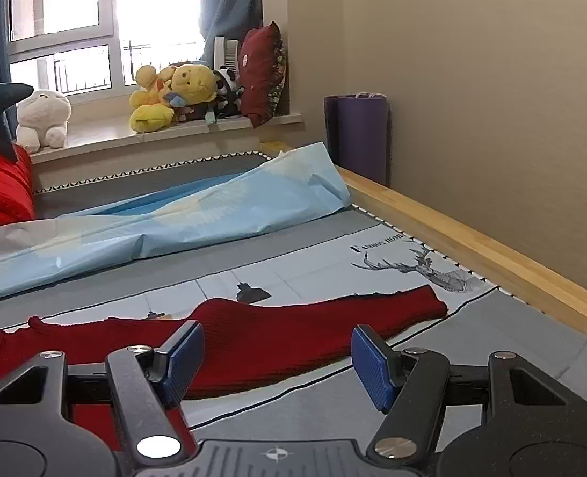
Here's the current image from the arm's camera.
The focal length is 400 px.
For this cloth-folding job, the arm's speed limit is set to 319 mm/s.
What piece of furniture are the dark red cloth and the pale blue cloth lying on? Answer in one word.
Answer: Bed
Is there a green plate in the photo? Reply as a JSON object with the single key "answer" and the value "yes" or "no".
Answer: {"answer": "no"}
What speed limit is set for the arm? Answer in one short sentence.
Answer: The arm's speed limit is 319 mm/s.
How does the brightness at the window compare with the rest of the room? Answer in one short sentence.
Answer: The window is much brighter than the rest of the room.
If I'm looking through this camera, how far away is the surface at (209, 106)? Roughly is fine.
Answer: approximately 150 centimeters
